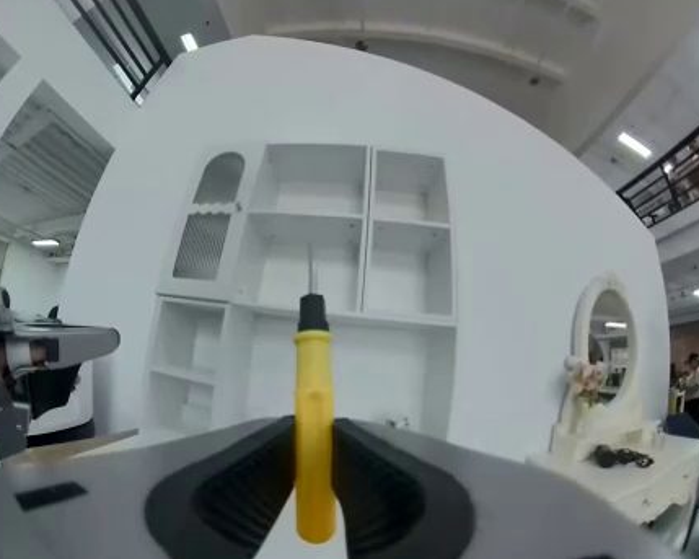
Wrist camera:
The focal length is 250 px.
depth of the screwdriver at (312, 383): 0.106 metres
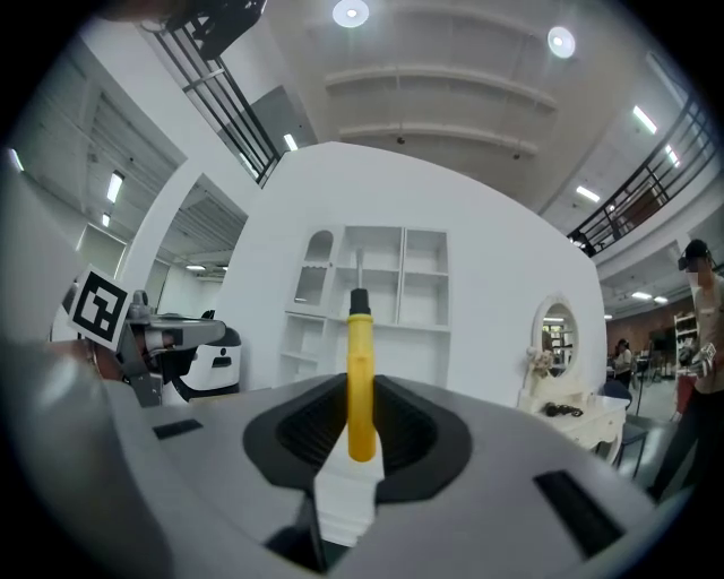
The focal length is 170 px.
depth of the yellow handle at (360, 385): 0.102 metres
